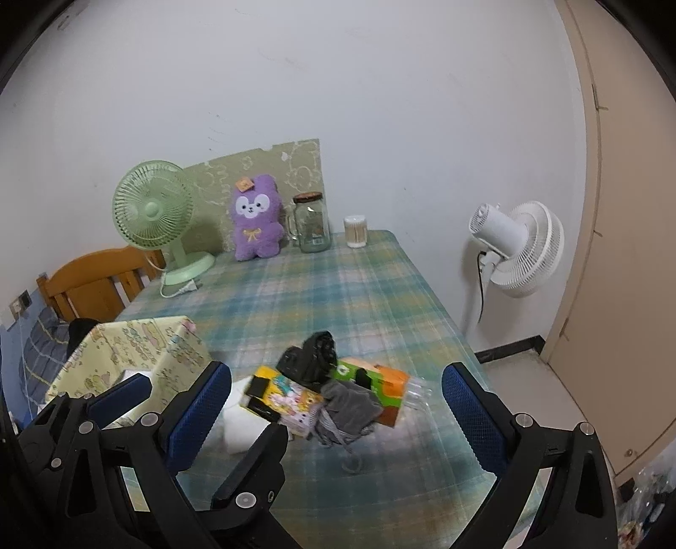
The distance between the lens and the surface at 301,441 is 22.6 cm.
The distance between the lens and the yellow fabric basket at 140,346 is 27.7 cm.
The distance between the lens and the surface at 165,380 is 19.9 cm.
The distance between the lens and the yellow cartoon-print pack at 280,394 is 23.1 cm.
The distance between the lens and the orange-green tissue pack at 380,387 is 22.1 cm.
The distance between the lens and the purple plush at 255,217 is 60.5 cm.
